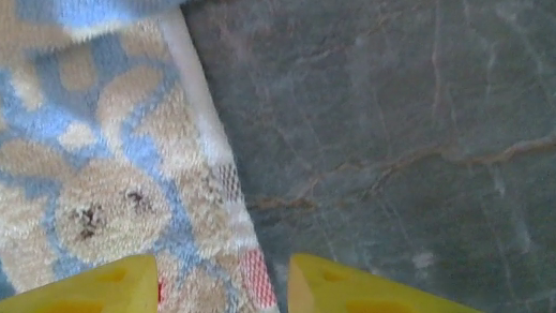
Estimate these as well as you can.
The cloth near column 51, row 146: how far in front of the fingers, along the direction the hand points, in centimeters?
around 3.3 cm
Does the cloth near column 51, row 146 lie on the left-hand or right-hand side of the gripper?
left
